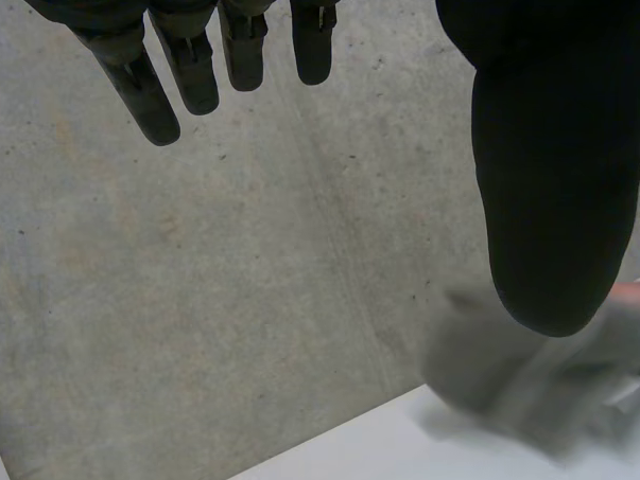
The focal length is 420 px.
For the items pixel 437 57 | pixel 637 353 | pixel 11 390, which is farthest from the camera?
pixel 437 57

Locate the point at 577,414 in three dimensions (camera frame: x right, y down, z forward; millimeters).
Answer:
(300, 204, 472)

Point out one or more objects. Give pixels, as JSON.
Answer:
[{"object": "grey mass", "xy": [540, 384]}]

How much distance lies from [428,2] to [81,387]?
0.880 m

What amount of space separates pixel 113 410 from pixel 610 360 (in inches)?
26.51

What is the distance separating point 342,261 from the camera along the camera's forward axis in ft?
2.353

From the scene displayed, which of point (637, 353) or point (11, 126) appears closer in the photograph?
point (637, 353)

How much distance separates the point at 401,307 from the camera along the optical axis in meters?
0.739

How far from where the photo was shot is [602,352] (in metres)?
0.450

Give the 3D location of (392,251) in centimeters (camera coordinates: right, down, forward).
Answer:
(12.8, 2.1, 73.8)

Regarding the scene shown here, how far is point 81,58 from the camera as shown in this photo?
2.066ft

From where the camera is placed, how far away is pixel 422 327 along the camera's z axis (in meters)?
0.747

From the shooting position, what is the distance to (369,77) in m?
0.739

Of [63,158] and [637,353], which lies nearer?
[637,353]

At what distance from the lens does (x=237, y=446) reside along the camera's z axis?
2.192 ft

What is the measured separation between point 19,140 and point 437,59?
27.65 inches

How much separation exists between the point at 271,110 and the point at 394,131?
0.221 meters

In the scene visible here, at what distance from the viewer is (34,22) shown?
0.615 metres
